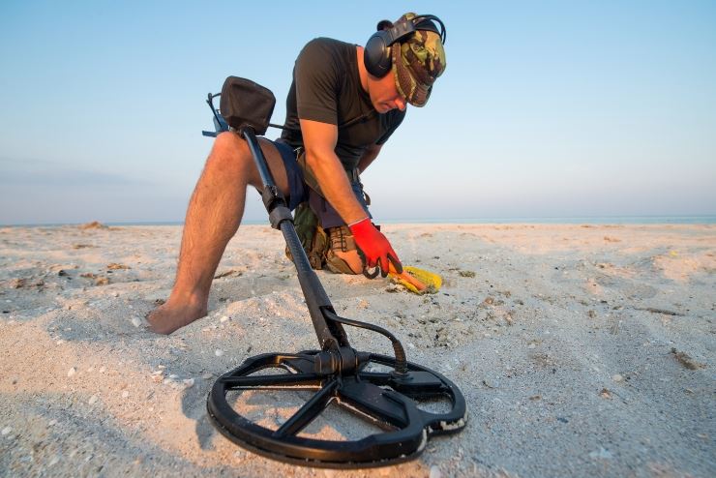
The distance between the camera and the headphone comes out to 1.29 meters.
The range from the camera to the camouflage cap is 1.29 meters.
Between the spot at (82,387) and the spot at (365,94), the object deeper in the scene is the spot at (365,94).
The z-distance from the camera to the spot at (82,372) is 0.86 meters.
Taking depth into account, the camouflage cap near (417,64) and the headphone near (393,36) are 0.10 meters apart.
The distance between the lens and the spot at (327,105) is 1.31 meters.
